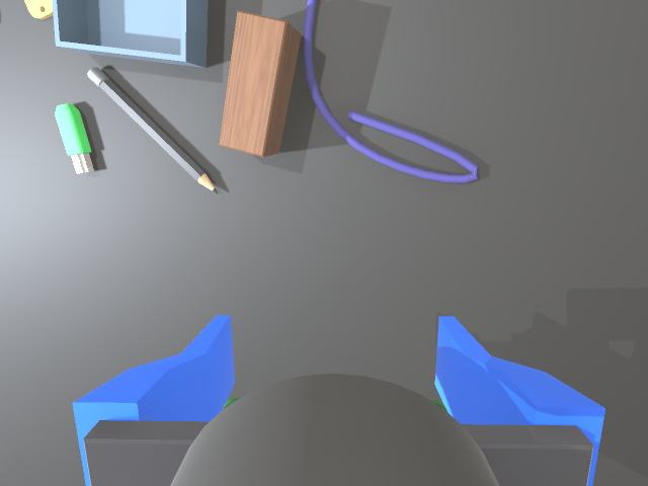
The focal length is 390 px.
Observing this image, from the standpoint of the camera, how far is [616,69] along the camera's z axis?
247 mm

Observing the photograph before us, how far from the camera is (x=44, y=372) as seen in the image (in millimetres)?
401

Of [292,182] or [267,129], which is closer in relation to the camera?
[267,129]

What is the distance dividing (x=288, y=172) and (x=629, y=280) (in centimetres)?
26.1

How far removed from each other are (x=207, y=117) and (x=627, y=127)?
0.952ft

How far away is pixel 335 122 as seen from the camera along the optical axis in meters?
0.279

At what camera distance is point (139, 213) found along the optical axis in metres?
0.331

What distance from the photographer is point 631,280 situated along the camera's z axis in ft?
0.925

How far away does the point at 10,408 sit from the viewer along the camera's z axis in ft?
1.393

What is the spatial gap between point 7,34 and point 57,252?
0.585 feet

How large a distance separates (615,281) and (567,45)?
0.168 meters

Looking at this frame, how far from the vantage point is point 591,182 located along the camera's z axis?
268mm

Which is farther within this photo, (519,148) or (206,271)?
(206,271)

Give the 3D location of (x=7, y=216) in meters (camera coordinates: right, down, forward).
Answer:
(-0.285, -0.024, 0.354)

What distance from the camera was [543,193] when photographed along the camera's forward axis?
275 mm

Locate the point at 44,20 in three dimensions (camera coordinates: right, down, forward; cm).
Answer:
(-21.2, -16.9, 29.7)

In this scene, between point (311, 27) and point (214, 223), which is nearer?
point (311, 27)
